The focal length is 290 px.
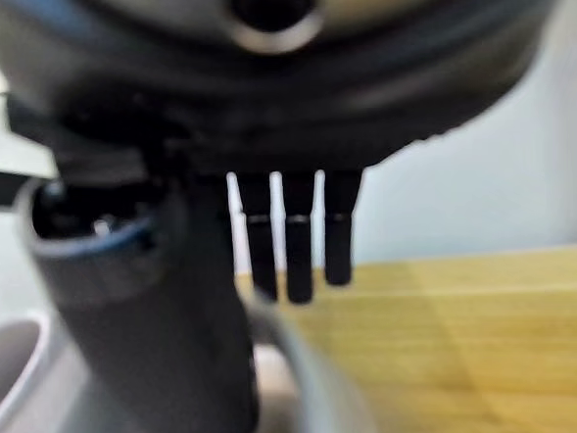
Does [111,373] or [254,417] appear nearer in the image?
[111,373]

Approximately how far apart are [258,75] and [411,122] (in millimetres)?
30

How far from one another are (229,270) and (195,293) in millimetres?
11

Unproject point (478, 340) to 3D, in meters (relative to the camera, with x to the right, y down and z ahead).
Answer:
(0.094, 0.062, 0.143)

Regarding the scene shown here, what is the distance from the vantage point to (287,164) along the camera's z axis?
0.07m

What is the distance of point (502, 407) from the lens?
138 millimetres

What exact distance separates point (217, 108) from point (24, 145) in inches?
19.79

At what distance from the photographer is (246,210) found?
3.76 inches

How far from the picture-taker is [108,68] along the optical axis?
0.154ft

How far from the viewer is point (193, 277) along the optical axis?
0.06 meters

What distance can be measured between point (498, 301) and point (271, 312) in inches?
4.35

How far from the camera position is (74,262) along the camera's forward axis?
5.0 cm

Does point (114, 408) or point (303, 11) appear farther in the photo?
point (114, 408)

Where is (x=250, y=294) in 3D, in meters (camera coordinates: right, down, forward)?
(-0.015, 0.031, 0.115)

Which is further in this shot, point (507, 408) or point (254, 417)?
point (507, 408)

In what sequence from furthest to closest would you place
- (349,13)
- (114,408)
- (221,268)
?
(114,408)
(221,268)
(349,13)

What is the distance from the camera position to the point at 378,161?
0.07 meters

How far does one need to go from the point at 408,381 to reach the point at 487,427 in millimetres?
40

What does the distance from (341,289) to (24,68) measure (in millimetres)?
154

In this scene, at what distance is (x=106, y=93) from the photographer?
0.162ft

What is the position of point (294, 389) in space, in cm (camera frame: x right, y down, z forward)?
(0.2, 6.7, 11.1)

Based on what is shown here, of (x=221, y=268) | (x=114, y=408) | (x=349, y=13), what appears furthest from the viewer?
(x=114, y=408)

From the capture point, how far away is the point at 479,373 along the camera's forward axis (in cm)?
14.2
